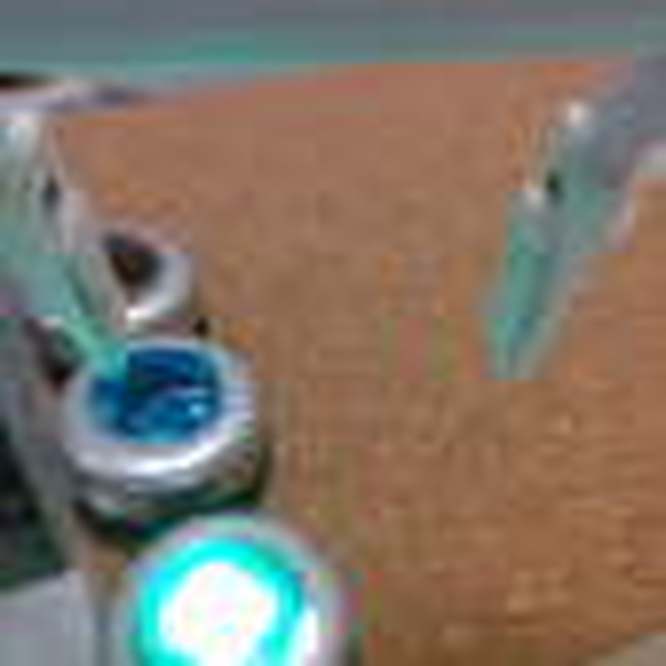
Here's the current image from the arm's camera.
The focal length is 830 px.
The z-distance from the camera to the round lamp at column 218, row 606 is 22.0 centimeters.
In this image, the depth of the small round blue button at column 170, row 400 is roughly 27.4 centimeters.
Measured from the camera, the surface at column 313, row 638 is 21.6 centimeters away.
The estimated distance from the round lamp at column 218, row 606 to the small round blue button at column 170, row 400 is 7.7 centimeters.
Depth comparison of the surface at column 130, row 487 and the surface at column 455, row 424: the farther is the surface at column 455, row 424.
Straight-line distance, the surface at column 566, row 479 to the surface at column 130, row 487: 14.9 centimeters.
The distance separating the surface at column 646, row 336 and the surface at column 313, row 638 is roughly 20.3 centimeters.
